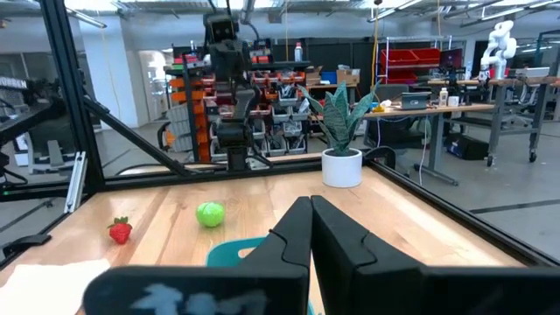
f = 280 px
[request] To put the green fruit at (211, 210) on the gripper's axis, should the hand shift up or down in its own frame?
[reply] down
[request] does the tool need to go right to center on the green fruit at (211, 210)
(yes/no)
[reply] no
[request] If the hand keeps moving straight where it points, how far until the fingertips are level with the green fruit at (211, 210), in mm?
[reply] 341
